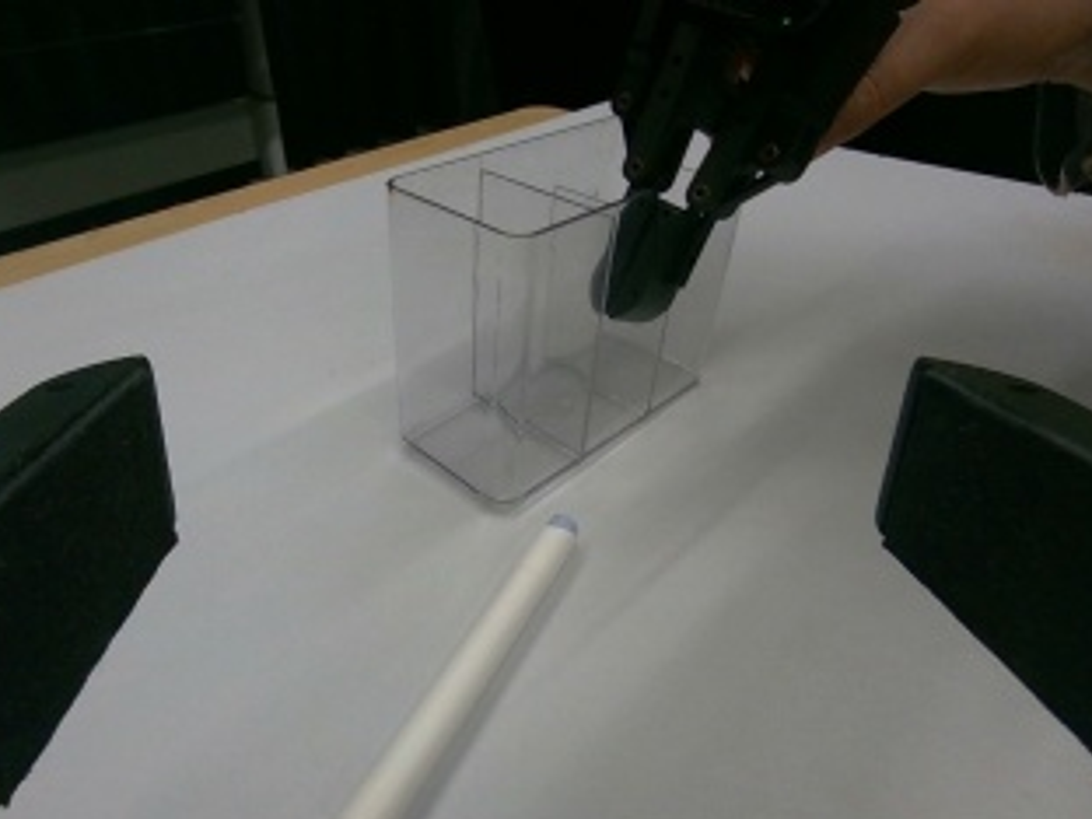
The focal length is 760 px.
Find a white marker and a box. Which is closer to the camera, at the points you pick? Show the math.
White marker: pixel (421, 761), depth ≈ 18.7 cm
Box: pixel (533, 376), depth ≈ 24.8 cm
Compare the depths: 18.7 < 24.8
Closer: white marker
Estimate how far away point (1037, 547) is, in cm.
7.2
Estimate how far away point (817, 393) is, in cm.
33.1
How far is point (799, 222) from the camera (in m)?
0.490
